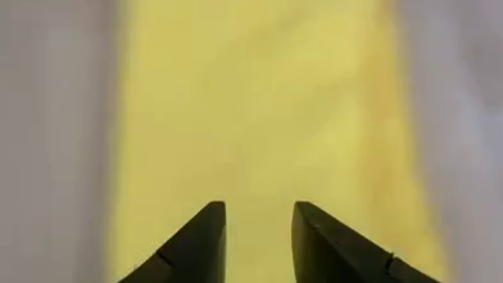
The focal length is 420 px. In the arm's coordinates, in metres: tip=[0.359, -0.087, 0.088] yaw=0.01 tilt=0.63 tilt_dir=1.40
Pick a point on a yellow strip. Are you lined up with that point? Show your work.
Yellow strip: at (247, 97)
Where the gripper would land if it went straight down: (215, 244)
Gap right in the image ≈ 0.016 m
Gap up in the image ≈ 0.075 m
Image right, in the arm's axes = (cos(yaw), sin(yaw)) = (cos(0.01), sin(0.01)) = (1.000, 0.010)
Image up, in the arm's axes = (-sin(yaw), cos(yaw)) = (-0.010, 1.000)
Move = gap right × image right + gap up × image up = 0.016 × (1.000, 0.010) + 0.075 × (-0.010, 1.000) = (0.015, 0.075) m
Target = tip + move = (0.359, -0.087) + (0.015, 0.075) = (0.374, -0.012) m
Length of the move = √(0.015² + 0.075²) = 0.076 m
Lined up (within 0.02 m)? 0.076 ≥ 0.02, so no
